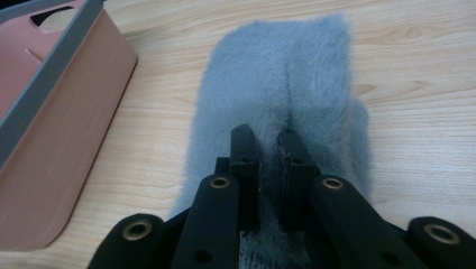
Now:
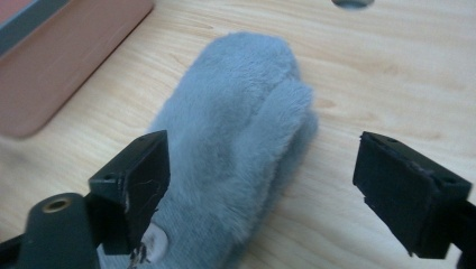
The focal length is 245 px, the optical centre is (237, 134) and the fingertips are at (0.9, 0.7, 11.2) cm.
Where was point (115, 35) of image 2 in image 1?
[110, 98]
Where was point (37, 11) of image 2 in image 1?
[30, 102]
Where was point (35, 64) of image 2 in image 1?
[42, 157]
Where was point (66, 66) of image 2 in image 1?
[74, 148]
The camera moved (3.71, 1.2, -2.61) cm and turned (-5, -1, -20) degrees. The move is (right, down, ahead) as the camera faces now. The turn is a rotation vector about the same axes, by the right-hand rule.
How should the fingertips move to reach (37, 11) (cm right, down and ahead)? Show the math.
Same point in image 1: (30, 102)
Lens distortion: small
With the camera's turn undone = (30, 102) rotated by (5, 1, 20) degrees = (59, 11)
Shift in x = 59 − 37 = 22 px
Pixels from centre = 59 − 237 = -178 px
Depth = (focal length × move right − pixels from centre × move ahead) ÷ shift = (245 × 3.71 − (-178) × (-2.61)) ÷ 22 = (908.95 − 464.58) ÷ 22 = 444.37 ÷ 22 = 20.2 cm
Right of the camera = (x − centre x) × depth ÷ focal length = (37 − 237) × 20.2 ÷ 245 = -16.5 cm
Down from the camera = (y − centre y) × depth ÷ focal length = (11 − 134) × 20.2 ÷ 245 = -10.1 cm
Offset = (right, down, depth) − fingertips = (-16.5, -10.1, 20.2) − (0.9, 0.7, 11.2) = (-17.4, -10.8, 9.0) cm
Between the fingers? no
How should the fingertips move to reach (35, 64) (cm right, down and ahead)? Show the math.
Same point in image 1: (42, 157)
Lens distortion: small
With the camera's turn undone = (42, 157) rotated by (5, 1, 20) degrees = (55, 69)
Shift in x = 55 − 35 = 20 px
Pixels from centre = 55 − 237 = -182 px
Depth = (focal length × move right − pixels from centre × move ahead) ÷ shift = (245 × 3.71 − (-182) × (-2.61)) ÷ 20 = (908.95 − 475.02) ÷ 20 = 433.93 ÷ 20 = 21.7 cm
Right of the camera ≈ -18.1 cm
Down from the camera ≈ -6.3 cm
Offset = (right, down, depth) − fingertips = (-18.1, -6.3, 21.7) − (0.9, 0.7, 11.2) = (-19.0, -7.0, 10.5) cm
Between the fingers? no
